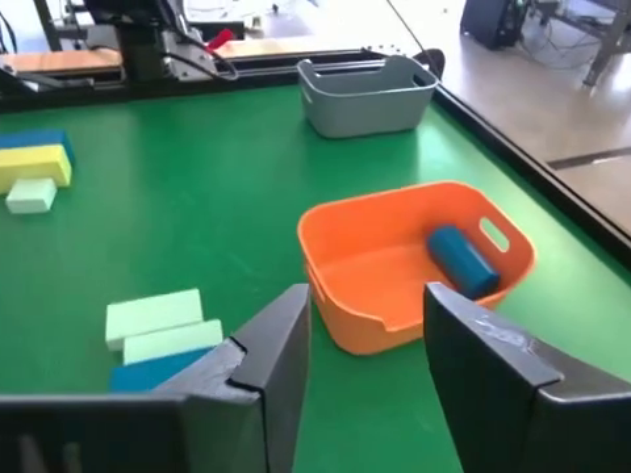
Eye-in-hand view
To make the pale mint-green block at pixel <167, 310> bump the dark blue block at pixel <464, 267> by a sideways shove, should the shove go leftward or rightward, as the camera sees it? rightward
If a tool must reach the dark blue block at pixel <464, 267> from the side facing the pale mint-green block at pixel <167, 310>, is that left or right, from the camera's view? left
